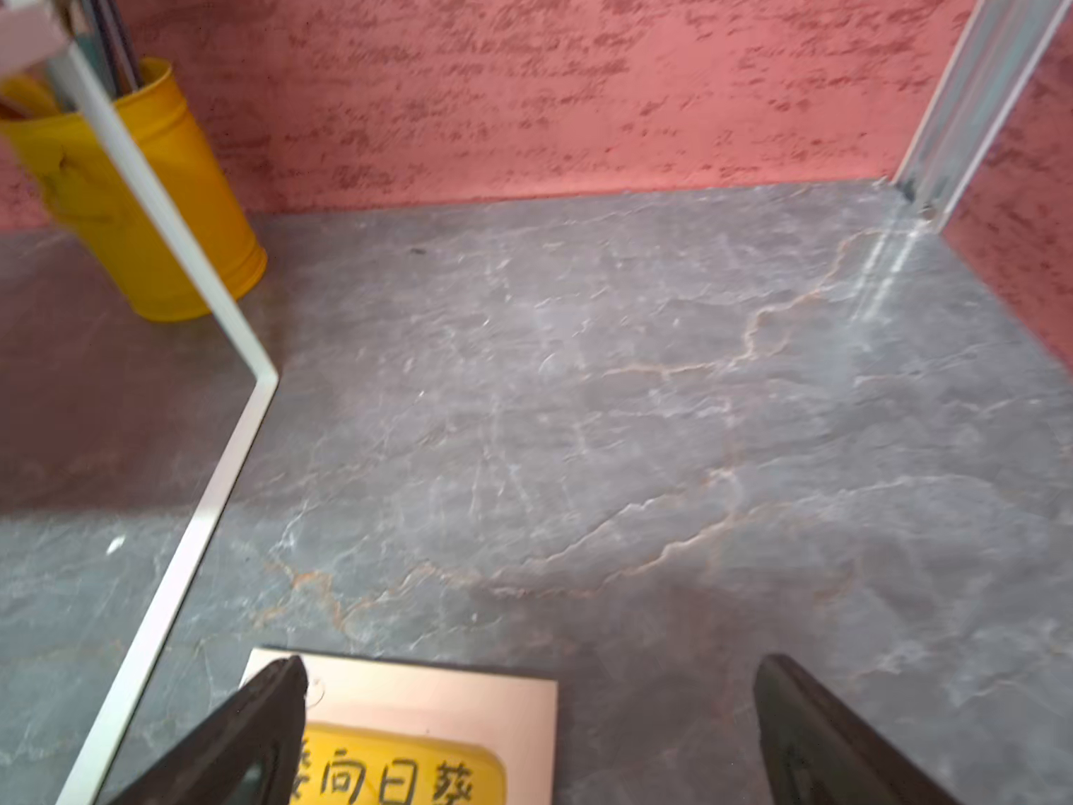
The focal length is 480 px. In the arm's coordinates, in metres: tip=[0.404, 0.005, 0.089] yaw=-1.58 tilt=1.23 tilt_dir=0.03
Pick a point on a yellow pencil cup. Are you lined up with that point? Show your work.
Yellow pencil cup: at (89, 201)
Going straight down, the gripper lands at: (545, 766)
Error right in the image ≈ -0.233 m
Error up in the image ≈ 0.219 m
Image right, in the arm's axes = (cos(yaw), sin(yaw)) = (cos(-1.58), sin(-1.58)) = (-0.009, -1.000)
Image up, in the arm's axes = (-sin(yaw), cos(yaw)) = (1.000, -0.009)
Move = error right × image right + error up × image up = -0.233 × (-0.009, -1.000) + 0.219 × (1.000, -0.009) = (0.221, 0.231) m
Target = tip + move = (0.404, 0.005) + (0.221, 0.231) = (0.625, 0.236) m
Length of the move = √(0.221² + 0.231²) = 0.320 m
Lined up (within 0.02 m)? 0.320 ≥ 0.02, so no
